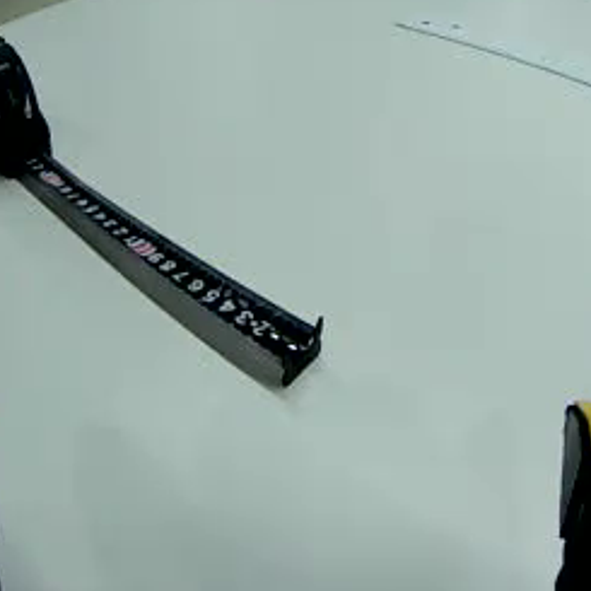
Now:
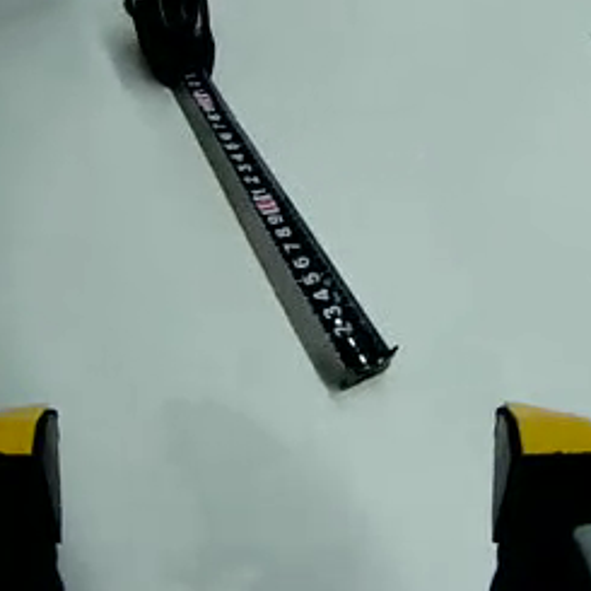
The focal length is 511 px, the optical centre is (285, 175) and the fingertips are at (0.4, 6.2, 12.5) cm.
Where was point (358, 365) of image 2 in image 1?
[291, 354]
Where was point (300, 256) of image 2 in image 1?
[192, 281]
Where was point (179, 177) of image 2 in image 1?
[47, 250]
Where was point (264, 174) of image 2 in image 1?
[131, 223]
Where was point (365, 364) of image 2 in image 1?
[297, 351]
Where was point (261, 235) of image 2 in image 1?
[146, 274]
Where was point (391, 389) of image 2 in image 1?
[332, 366]
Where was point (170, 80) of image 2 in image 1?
[13, 171]
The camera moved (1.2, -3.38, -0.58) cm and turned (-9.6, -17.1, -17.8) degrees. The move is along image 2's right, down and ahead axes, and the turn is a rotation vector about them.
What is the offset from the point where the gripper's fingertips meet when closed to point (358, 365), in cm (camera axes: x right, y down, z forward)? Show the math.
In image 1: (291, 354)
Lens distortion: small
Without the rotation = (291, 354) rotated by (9.6, 17.1, 17.8) degrees = (400, 284)
Parallax in y = 284 - 365 = -81 px
Pixels from centre = 284 - 175 = 109 px
Depth = (focal length · move down - pixels from centre · move ahead) / parallax = (511 · (-3.38) - 109 · (-0.58)) / (-81) = (-1727.18 - (-63.22)) / (-81) = -1663.96 / (-81) = 20.5 cm
Right of the camera ≈ 3.1 cm
Down from the camera ≈ 8.1 cm
Offset = (right, down, depth) - fingertips = (3.1, 8.1, 20.5) - (0.4, 6.2, 12.5) = (2.7, 1.9, 8.0) cm
Between the fingers? no
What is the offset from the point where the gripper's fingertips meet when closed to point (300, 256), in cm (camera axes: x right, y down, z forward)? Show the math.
In image 1: (192, 281)
Lens distortion: small
Without the rotation = (192, 281) rotated by (9.6, 17.1, 17.8) degrees = (330, 185)
Parallax in y = 185 - 256 = -71 px
Pixels from centre = 185 - 175 = 10 px
Depth = (focal length · move down - pixels from centre · move ahead) / parallax = (511 · (-3.38) - 10 · (-0.58)) / (-71) = (-1727.18 - (-5.8)) / (-71) = -1721.38 / (-71) = 24.2 cm
Right of the camera = (x - centre x) · depth / focal length = (300 - 285) · 24.2 / 511 = 0.7 cm
Down from the camera = (y - centre y) · depth / focal length = (256 - 175) · 24.2 / 511 = 3.8 cm
Offset = (right, down, depth) - fingertips = (0.7, 3.8, 24.2) - (0.4, 6.2, 12.5) = (0.3, -2.4, 11.7) cm
Between the fingers? no
